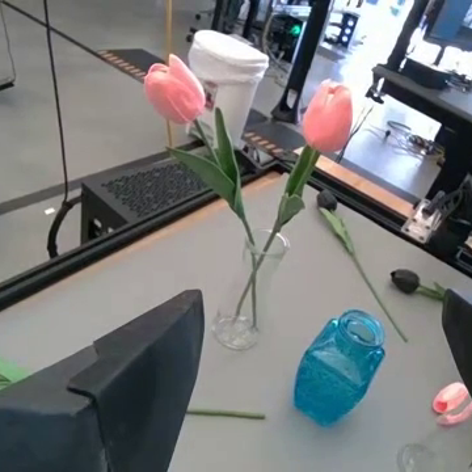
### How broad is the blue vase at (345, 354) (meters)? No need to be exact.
roughly 0.06 m

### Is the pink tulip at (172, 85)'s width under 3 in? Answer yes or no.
yes

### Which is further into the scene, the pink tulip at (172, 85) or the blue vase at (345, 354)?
The blue vase is the more distant one.

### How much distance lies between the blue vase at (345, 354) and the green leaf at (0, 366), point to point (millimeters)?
Around 315 mm, point to point.

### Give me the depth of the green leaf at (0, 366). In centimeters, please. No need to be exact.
Somewhere near 38 cm.

